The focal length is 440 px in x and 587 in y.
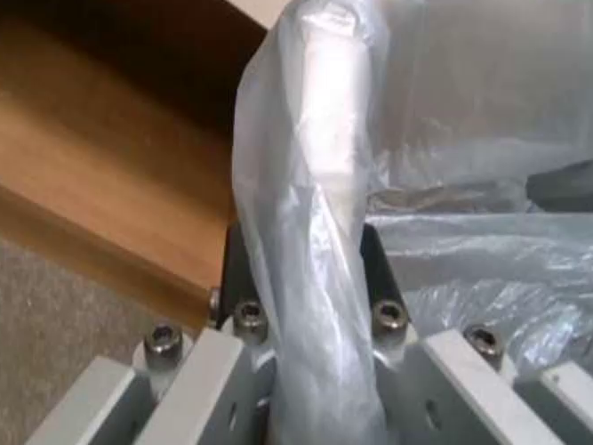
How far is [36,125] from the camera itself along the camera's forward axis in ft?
1.29

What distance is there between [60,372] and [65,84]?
0.23 m

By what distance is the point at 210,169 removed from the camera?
50.5 cm

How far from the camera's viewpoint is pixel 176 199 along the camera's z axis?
0.45 m

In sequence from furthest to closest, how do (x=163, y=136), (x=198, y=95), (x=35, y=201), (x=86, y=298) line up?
(x=198, y=95)
(x=163, y=136)
(x=86, y=298)
(x=35, y=201)

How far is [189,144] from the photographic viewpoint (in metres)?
0.51

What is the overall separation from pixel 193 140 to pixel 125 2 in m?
0.18

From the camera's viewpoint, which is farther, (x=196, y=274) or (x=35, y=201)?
(x=196, y=274)

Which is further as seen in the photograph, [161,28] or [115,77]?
[161,28]

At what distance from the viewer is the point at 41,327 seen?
37.3 cm

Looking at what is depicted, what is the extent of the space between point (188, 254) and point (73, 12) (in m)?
0.29

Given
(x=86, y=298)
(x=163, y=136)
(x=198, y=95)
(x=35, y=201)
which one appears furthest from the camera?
(x=198, y=95)

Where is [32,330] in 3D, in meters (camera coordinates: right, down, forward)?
(-0.237, 0.073, 0.366)

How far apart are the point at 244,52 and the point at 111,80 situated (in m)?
0.19

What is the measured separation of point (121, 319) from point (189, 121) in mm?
205

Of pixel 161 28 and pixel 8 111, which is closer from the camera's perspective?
pixel 8 111

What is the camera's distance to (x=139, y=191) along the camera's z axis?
1.396 feet

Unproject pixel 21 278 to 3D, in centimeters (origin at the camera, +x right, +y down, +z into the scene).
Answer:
(-25.8, 3.9, 38.2)

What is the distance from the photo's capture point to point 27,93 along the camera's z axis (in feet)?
1.32

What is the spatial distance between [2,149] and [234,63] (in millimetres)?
328

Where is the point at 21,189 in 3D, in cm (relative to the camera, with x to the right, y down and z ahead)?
(-24.0, -2.2, 35.3)

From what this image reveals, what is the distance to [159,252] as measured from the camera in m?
0.41

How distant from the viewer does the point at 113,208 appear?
0.40 m
